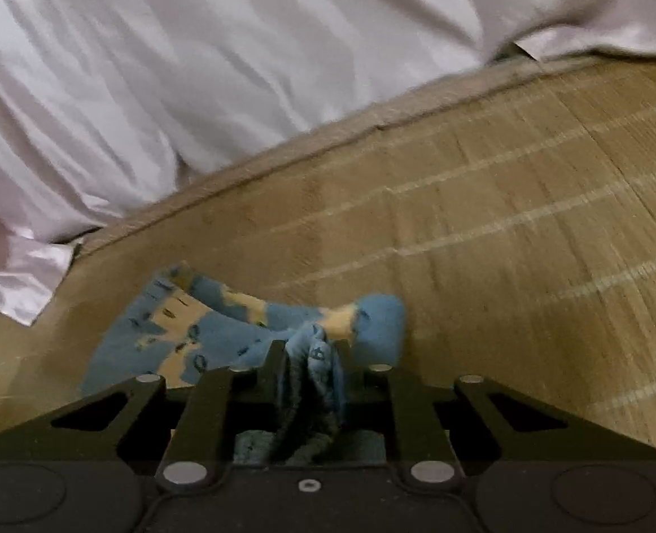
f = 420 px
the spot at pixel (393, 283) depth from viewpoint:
24.2 centimeters.
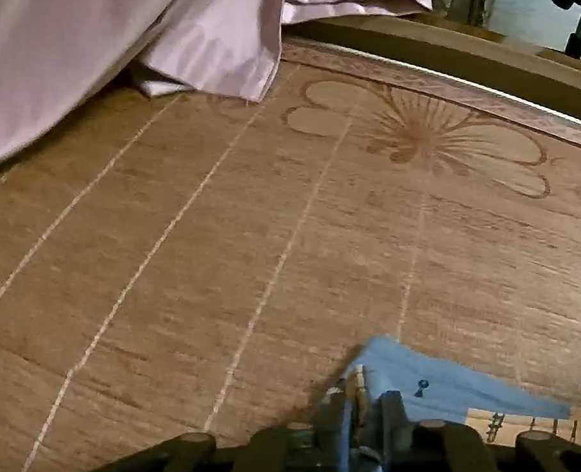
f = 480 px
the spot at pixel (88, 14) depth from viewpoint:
26.7 centimeters.
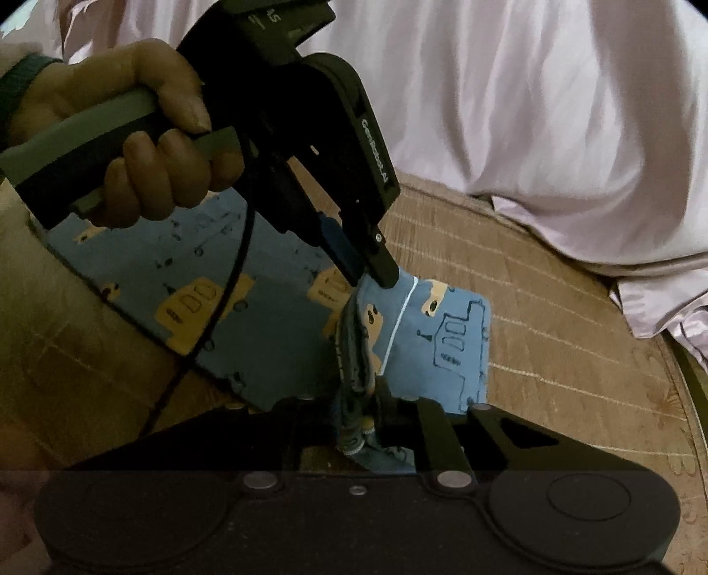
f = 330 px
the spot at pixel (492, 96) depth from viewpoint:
38.4 centimeters.
